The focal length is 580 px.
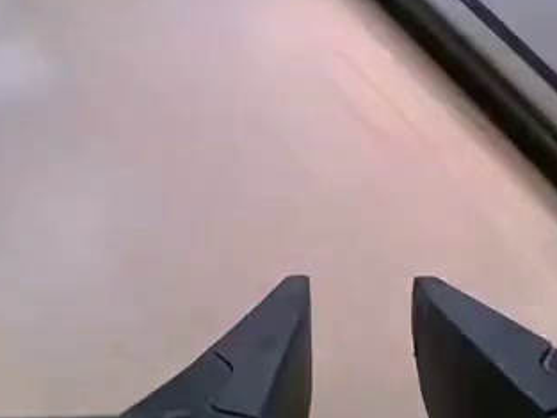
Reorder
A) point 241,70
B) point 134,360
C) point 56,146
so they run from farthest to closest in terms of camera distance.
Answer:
1. point 241,70
2. point 56,146
3. point 134,360

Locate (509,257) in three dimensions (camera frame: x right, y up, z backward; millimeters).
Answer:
(126, -26, -305)

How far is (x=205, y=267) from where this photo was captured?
0.266 m

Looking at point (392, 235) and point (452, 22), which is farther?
point (452, 22)

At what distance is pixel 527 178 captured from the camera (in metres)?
0.338

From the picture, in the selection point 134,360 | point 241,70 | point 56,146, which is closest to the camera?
point 134,360

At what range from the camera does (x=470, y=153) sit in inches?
13.33

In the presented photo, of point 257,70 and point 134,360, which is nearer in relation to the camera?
point 134,360

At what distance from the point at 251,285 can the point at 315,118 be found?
0.111 meters

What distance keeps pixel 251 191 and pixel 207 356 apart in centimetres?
22.2

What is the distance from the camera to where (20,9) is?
32.1cm

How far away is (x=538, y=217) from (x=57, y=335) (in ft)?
0.847

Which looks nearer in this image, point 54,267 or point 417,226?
point 54,267

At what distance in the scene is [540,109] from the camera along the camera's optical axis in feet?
1.151

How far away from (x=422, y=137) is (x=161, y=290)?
0.177 meters

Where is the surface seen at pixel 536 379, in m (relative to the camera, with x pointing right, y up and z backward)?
(0.030, -0.020, -0.064)

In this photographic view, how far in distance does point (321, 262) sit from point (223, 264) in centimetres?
4.7

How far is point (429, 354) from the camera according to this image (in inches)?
3.67

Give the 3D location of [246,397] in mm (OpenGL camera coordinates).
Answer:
(-3, -20, -62)

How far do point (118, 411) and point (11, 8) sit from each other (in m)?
0.226

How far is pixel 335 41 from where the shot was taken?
363 millimetres

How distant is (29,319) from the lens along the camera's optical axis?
0.239m

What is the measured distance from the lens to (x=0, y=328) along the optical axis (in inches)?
9.25
